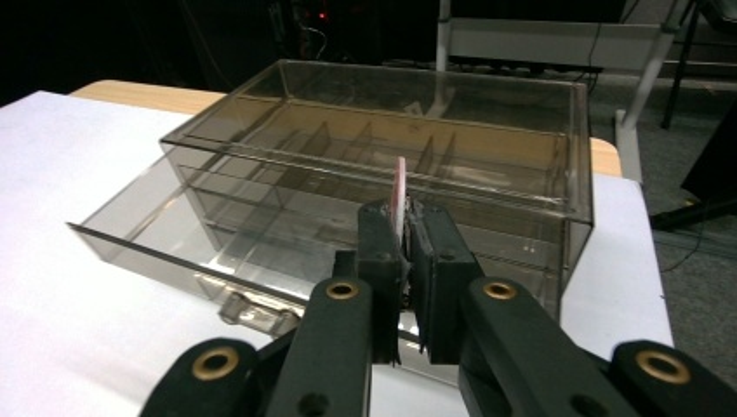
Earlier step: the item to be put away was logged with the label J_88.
Could you estimate how far the box located at (383, 131) is from the camera (centimetres)?

About 30.9 cm.

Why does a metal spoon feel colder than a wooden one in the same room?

Metal conducts heat away from your hand faster than wood does.

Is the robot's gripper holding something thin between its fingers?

Yes, it is

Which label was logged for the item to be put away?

J_88

What is the distance between the camera and the spot at pixel (687, 79) (centimetres)?

About 169.3 cm.

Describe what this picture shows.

A dark gripper holds a thin, flat item in front of a see-through plastic drawer unit with an open drawer, on a table with a white covering.

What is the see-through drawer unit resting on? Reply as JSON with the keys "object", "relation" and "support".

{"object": "see-through drawer unit", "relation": "on", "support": "table"}

